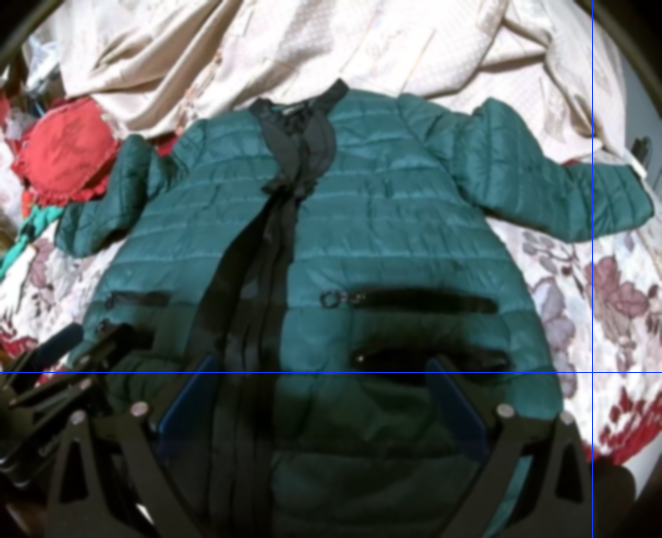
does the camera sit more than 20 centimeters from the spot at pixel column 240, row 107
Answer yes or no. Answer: Yes
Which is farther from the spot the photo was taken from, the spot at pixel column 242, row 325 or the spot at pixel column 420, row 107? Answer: spot at pixel column 420, row 107
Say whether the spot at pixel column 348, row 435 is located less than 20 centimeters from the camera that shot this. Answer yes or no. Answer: Yes
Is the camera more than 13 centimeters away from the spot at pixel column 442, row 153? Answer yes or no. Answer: Yes
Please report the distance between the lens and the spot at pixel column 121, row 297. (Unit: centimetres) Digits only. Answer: 21
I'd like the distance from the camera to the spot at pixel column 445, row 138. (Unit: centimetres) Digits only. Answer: 24
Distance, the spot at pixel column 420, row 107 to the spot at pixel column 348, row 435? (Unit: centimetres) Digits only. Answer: 39
